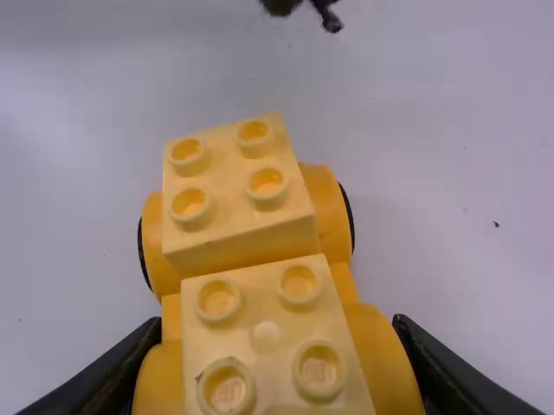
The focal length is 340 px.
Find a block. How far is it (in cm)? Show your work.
Location: (268, 346)
Edges: (182, 338), (349, 334)
Size in pixels = √((349 − 182)² + (338 − 334)²) = 167 px
Real size ≈ 3.2 cm
Depth = focal length × real size ÷ size in pixels = 340 × 3.2 ÷ 167 = 6.5 cm
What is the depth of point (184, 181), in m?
0.082
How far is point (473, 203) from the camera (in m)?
0.128
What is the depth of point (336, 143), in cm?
15.2
